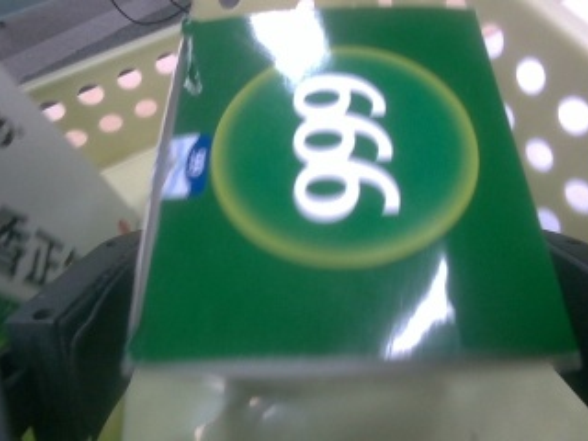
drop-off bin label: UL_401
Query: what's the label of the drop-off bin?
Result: The drop-off bin label is UL_401.
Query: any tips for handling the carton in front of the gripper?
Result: Grip it gently by its sides so the carton doesn't get crushed.
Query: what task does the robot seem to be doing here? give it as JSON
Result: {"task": "picking up or placing a green box in a plastic basket"}
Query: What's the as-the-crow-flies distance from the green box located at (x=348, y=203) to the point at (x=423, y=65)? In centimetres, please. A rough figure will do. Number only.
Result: 4
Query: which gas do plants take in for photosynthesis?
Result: Carbon dioxide
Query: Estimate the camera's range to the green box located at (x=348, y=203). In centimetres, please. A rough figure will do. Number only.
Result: 8
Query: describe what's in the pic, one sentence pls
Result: A shiny green box marked 999 sits between dark gripper fingers over a pale basket with round holes, with part of a white package with dark characters at the left.
